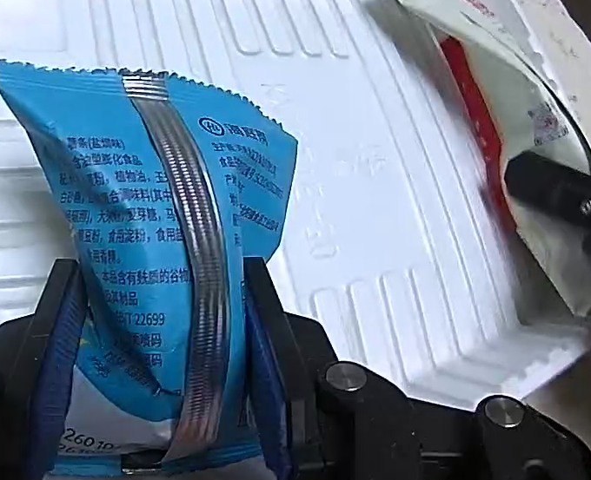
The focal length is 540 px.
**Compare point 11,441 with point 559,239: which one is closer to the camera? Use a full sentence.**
For point 11,441 versus point 559,239, closer to the camera is point 11,441.

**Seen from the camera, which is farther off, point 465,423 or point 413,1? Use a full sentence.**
Seen from the camera, of point 465,423 and point 413,1 the further one is point 413,1.

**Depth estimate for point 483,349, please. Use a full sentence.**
The distance from the camera to point 483,349 is 0.19 m.

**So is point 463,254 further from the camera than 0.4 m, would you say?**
no

